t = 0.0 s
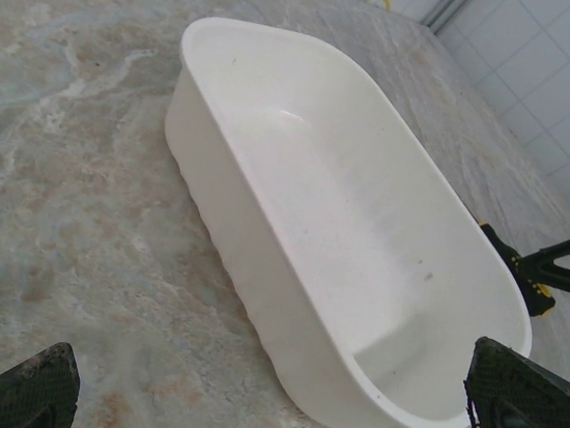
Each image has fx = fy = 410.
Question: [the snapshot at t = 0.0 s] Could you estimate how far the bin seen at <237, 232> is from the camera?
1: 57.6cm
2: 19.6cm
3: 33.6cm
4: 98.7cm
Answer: 2: 19.6cm

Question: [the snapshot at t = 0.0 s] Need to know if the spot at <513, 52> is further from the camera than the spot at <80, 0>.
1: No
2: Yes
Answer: 2: Yes

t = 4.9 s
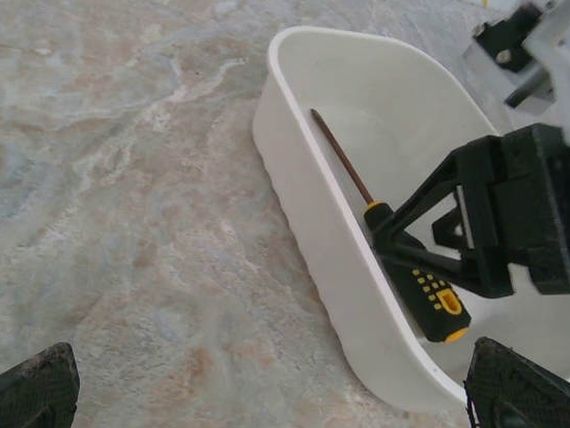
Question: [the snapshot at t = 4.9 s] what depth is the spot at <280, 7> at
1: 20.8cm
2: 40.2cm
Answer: 2: 40.2cm

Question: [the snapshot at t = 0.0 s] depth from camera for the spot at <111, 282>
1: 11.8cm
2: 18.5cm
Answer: 2: 18.5cm

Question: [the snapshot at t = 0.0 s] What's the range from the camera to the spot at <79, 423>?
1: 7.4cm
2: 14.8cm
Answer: 2: 14.8cm

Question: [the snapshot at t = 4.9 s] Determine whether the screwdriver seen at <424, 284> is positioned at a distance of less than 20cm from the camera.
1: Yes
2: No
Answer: 2: No

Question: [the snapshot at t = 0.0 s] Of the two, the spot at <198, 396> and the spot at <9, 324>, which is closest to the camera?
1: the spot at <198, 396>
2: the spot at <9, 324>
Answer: 2: the spot at <9, 324>

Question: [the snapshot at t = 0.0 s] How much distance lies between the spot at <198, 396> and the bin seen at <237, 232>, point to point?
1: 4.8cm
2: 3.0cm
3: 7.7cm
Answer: 3: 7.7cm

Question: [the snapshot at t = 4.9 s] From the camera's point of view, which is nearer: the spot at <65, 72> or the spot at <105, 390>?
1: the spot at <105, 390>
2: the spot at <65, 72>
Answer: 1: the spot at <105, 390>

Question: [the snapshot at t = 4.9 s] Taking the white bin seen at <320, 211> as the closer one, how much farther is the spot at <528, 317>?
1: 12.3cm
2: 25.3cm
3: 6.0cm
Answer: 3: 6.0cm

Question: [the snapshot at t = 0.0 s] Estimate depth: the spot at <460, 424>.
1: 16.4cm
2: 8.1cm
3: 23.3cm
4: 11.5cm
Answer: 1: 16.4cm

